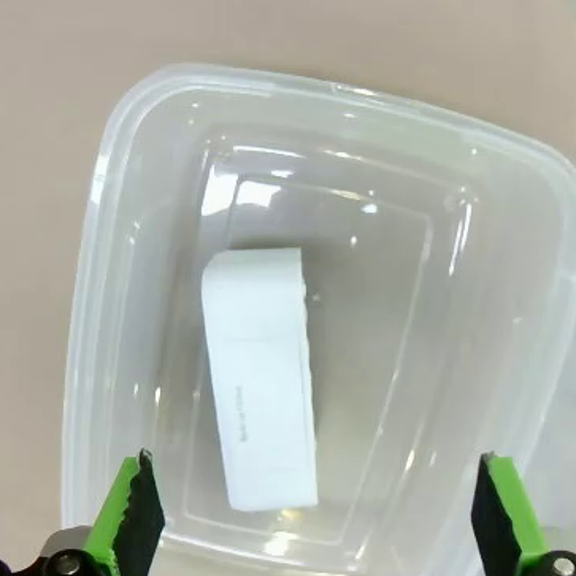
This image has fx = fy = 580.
Input: How wide is the clock at pixel column 261, row 378 where the fingers would close on it?
Output: approx. 0.047 meters
Input: Need to know how long the clock at pixel column 261, row 378 is before moving on.
Output: approx. 0.139 meters
Input: Using depth, how far is the clock at pixel column 261, row 378 from the bin at pixel column 332, row 91?
Output: approx. 0.137 meters
